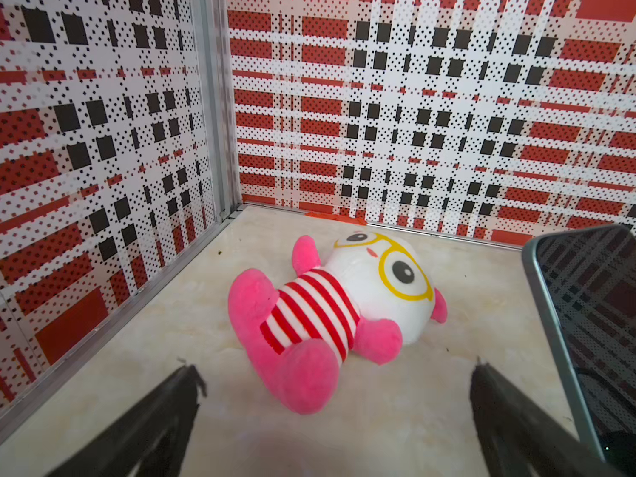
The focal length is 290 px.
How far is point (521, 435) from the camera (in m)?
0.070
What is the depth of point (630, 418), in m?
0.122
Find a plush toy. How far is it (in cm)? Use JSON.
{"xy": [360, 304], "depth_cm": 24.5}
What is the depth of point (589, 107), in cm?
41.5
